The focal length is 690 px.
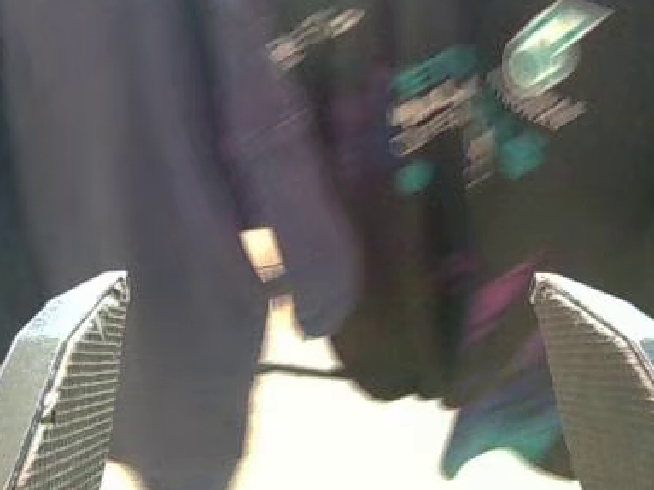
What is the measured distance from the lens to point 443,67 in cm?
39.3

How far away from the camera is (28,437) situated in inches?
2.94

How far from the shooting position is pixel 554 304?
111 millimetres

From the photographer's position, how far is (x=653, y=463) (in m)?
0.09

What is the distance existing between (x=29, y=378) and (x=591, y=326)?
7.6 cm

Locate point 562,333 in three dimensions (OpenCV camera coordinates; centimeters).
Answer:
(3.6, 1.3, 11.1)

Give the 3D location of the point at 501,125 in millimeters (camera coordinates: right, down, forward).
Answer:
(103, -72, 413)

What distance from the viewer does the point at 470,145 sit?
16.82 inches

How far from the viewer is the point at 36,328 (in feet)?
0.31

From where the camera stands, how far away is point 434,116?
16.37 inches

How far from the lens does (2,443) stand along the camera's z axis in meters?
0.07

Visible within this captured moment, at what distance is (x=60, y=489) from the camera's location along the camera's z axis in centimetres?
8.1

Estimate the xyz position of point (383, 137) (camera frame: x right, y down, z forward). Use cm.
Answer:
(3.4, -6.7, 42.5)
